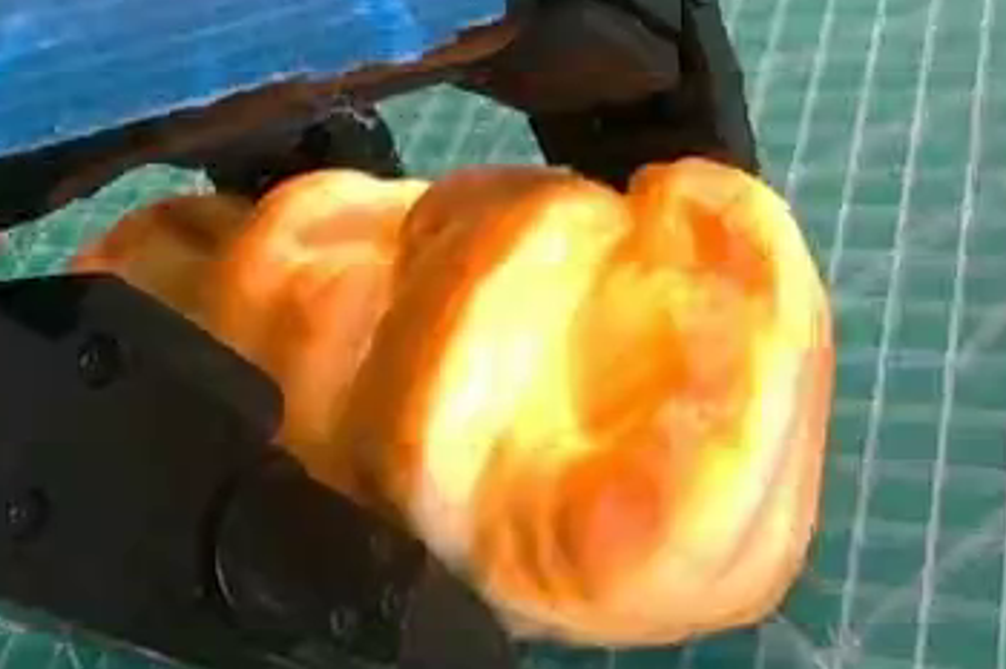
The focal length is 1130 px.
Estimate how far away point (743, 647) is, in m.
0.152
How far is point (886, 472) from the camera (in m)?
0.162
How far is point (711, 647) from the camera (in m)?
0.153
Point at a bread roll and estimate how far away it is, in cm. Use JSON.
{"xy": [553, 368], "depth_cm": 12.6}
